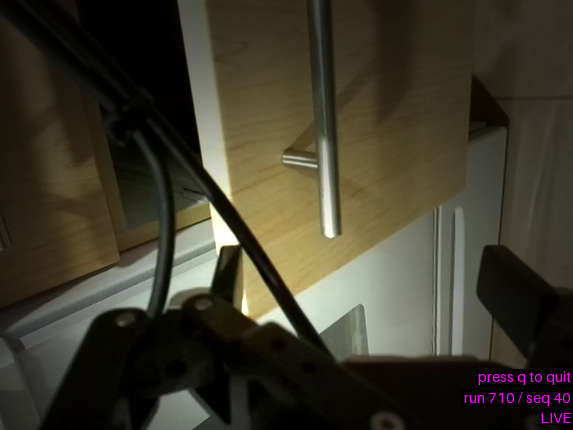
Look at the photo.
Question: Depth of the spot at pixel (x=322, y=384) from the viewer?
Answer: It's about 0.080 m away.

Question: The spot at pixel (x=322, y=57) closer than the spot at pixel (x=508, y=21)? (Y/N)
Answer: Y

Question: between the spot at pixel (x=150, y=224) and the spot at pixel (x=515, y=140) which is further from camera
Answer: The spot at pixel (x=515, y=140) is further away.

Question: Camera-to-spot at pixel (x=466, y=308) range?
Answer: I'd estimate 0.822 m.

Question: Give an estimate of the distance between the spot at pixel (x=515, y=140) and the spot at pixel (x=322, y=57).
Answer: They're about 0.767 m apart.

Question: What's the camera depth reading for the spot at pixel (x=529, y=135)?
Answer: I'd estimate 0.824 m.

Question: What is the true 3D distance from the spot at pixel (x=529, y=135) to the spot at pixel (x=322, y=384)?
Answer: ~0.885 m

